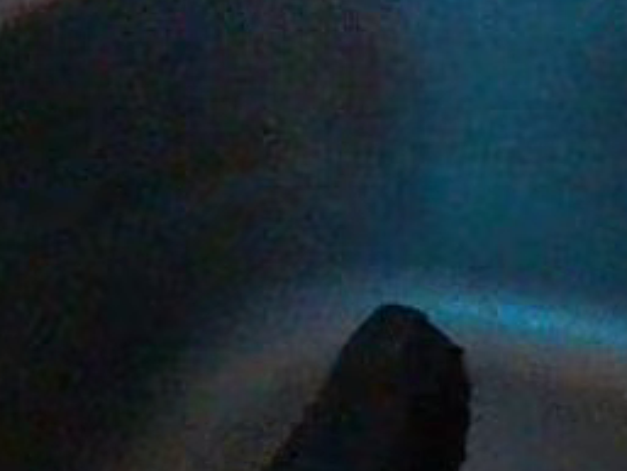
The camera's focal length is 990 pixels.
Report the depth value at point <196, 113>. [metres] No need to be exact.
0.33 metres

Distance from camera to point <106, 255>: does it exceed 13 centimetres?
yes

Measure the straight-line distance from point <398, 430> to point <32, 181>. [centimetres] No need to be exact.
23 centimetres

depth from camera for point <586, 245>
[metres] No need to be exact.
0.34 metres

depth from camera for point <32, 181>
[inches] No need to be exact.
12 inches

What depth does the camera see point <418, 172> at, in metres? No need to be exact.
0.35 metres

